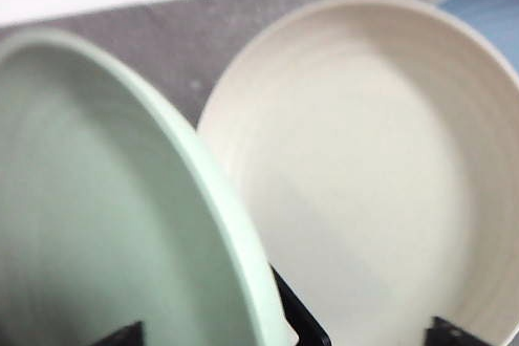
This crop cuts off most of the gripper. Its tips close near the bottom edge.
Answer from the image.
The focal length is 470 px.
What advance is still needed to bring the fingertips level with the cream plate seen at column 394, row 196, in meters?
About 0.119 meters
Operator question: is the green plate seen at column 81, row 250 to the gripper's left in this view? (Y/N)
Y
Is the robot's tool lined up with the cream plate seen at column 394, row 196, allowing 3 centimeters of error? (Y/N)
N
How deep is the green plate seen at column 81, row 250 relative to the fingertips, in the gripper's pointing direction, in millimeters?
About 68 millimeters
